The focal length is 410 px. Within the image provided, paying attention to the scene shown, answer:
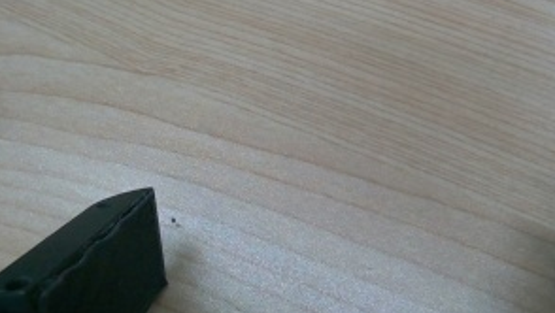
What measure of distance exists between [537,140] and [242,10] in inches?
3.89

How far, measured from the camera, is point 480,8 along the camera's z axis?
13.1 cm

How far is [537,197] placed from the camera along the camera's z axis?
3.82 inches

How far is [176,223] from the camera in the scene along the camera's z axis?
10.4 centimetres

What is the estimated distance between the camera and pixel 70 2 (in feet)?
0.49

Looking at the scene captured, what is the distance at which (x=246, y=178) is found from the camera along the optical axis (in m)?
0.11

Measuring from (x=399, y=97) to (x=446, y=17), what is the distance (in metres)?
0.04

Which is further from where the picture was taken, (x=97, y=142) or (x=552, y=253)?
(x=97, y=142)

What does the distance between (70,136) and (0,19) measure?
5.8 cm

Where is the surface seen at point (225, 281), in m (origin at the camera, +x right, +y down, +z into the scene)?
(-0.012, 0.029, 0.095)

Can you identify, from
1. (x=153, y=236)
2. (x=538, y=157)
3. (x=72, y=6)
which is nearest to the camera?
(x=153, y=236)

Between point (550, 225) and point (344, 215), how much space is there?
0.167 feet

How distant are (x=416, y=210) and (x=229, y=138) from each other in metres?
0.05

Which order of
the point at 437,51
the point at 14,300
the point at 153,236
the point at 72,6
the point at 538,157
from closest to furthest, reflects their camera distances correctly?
the point at 14,300 → the point at 153,236 → the point at 538,157 → the point at 437,51 → the point at 72,6

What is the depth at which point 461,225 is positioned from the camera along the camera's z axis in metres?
0.10

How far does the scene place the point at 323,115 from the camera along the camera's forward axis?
116 mm

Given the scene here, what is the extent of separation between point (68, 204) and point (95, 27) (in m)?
0.06

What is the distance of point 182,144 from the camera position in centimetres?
11.5

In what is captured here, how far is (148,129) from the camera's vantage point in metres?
0.12

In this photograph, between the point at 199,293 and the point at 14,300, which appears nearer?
the point at 14,300

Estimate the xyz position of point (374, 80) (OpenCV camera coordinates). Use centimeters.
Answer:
(2.9, -2.3, 12.0)

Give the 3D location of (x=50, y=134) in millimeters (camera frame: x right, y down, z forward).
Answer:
(-62, -6, 121)

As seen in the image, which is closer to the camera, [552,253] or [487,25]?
[552,253]
